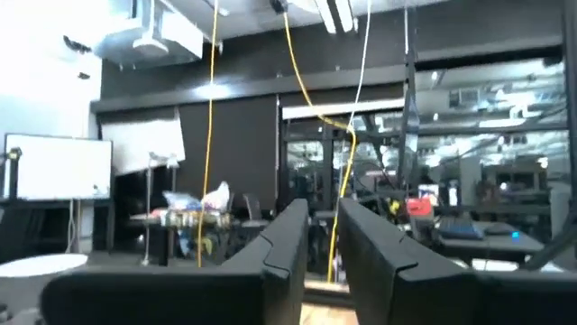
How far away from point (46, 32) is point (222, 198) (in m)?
3.062

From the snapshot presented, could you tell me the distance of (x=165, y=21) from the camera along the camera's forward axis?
10.944 ft

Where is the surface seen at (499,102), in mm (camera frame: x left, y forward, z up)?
(-2452, 3394, 739)

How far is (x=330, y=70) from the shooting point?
3666mm

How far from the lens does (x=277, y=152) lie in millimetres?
3895

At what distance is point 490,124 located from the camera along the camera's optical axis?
11.156 ft

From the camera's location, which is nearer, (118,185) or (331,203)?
(331,203)

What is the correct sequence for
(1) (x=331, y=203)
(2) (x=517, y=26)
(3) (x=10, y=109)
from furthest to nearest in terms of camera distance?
(3) (x=10, y=109) → (2) (x=517, y=26) → (1) (x=331, y=203)

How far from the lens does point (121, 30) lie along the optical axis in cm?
328.6

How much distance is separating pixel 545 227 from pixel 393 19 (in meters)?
2.899

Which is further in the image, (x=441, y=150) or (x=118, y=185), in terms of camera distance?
(x=118, y=185)

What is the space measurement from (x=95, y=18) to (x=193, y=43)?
1083 millimetres

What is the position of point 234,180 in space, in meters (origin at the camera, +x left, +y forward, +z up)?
(0.771, 4.001, -0.200)

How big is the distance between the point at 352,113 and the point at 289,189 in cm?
127.0

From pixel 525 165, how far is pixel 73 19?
541.7 centimetres

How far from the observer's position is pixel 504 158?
3339mm

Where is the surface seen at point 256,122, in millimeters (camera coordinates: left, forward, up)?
(475, 4004, 590)

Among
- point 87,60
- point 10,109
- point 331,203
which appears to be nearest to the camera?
point 331,203

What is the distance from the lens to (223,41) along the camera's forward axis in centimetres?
418.7

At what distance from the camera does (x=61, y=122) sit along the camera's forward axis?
13.062ft

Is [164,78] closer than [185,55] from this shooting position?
No

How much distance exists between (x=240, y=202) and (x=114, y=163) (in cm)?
217.5

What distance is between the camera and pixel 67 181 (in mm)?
3853
